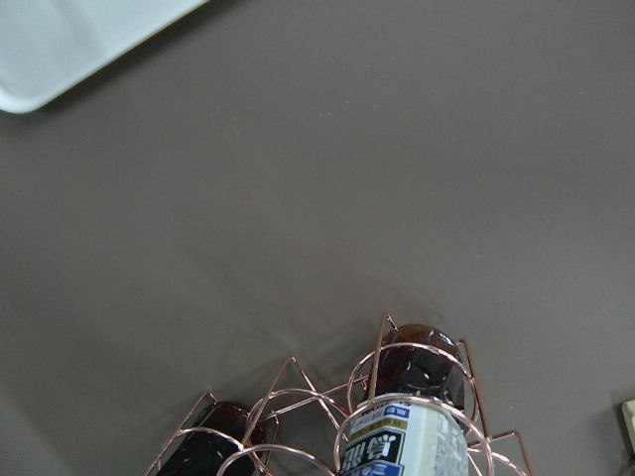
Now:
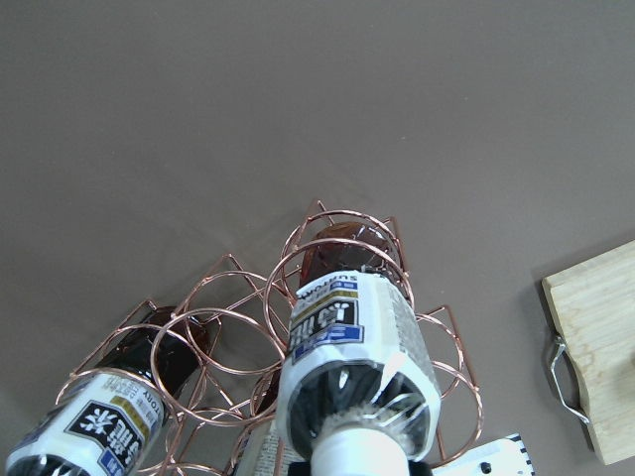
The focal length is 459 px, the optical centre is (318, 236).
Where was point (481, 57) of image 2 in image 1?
[569, 181]
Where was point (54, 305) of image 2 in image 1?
[118, 390]
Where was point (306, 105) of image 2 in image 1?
[380, 220]
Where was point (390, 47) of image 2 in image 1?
[471, 169]
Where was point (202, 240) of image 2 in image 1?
[266, 340]
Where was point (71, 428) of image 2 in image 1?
out of view
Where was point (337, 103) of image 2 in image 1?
[412, 220]
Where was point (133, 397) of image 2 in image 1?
out of view
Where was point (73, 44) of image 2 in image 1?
[158, 156]
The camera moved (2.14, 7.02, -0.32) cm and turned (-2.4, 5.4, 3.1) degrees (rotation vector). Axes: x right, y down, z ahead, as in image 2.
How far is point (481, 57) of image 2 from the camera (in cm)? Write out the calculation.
Same point in image 1: (569, 181)
Lens distortion: small
Without the rotation = (569, 181) rotated by (2.4, -5.4, -3.1) degrees = (513, 152)
Disparity in y = 152 - 57 = 95 px
Pixels from centre = 152 - 236 = -84 px
Depth = (focal length × move down - pixels from centre × move ahead) / disparity = (459 × 7.02 - (-84) × (-0.32)) / 95 = (3222.18 - 26.88) / 95 = 3195.3 / 95 = 33.6 cm
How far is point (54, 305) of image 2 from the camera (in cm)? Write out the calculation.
Same point in image 1: (118, 390)
Lens distortion: small
Without the rotation = (118, 390) rotated by (2.4, -5.4, -3.1) degrees = (76, 388)
Disparity in y = 388 - 305 = 83 px
Pixels from centre = 388 - 236 = 152 px
Depth = (focal length × move down - pixels from centre × move ahead) / disparity = (459 × 7.02 - 152 × (-0.32)) / 83 = (3222.18 - (-48.64)) / 83 = 3270.82 / 83 = 39.4 cm
